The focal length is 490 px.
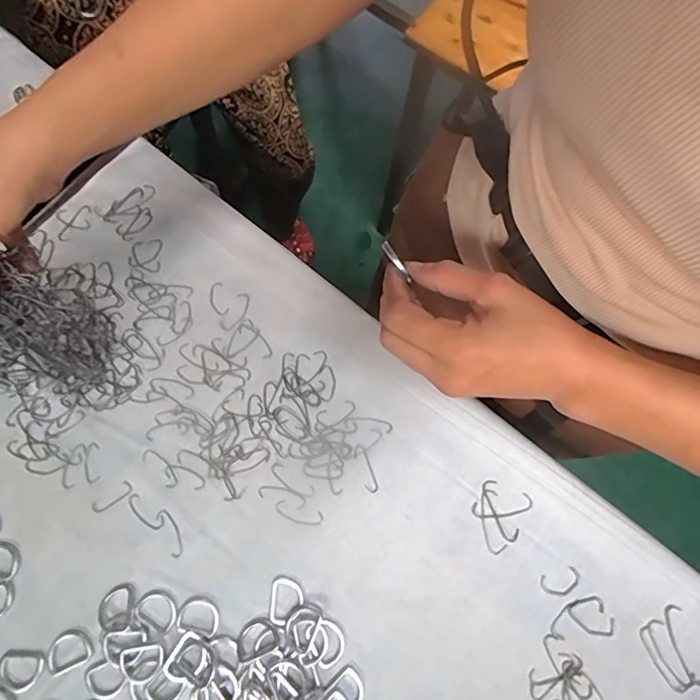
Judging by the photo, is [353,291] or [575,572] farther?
[353,291]

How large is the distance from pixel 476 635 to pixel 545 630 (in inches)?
2.15

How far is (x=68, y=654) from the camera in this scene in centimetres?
37.7

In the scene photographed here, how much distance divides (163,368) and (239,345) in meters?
0.071

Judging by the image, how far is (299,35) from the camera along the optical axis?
299mm

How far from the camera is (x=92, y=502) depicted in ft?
1.340

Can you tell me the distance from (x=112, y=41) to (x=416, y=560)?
404mm

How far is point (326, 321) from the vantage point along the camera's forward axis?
0.452 meters

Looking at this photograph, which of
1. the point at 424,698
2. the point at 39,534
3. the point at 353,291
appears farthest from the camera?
the point at 353,291

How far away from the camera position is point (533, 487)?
0.412m

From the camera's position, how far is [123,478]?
1.362 ft

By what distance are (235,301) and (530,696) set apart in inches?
15.78

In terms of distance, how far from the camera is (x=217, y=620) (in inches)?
15.09

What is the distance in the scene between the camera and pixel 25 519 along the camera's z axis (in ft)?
1.330

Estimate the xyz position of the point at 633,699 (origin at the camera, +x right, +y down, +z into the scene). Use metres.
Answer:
(0.212, 0.262, 0.367)

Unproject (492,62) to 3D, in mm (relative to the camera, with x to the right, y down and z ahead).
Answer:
(223, -450, 765)

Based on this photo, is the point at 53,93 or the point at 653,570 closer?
the point at 53,93

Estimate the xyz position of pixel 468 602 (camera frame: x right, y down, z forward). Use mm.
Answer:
(93, 199, 384)

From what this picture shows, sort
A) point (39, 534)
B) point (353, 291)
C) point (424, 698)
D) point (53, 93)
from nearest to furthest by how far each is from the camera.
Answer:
point (53, 93) < point (424, 698) < point (39, 534) < point (353, 291)

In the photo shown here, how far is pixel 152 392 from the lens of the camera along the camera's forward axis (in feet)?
1.431

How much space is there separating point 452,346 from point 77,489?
0.346 meters

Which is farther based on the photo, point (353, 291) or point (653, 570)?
point (353, 291)

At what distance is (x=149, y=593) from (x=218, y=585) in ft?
0.180
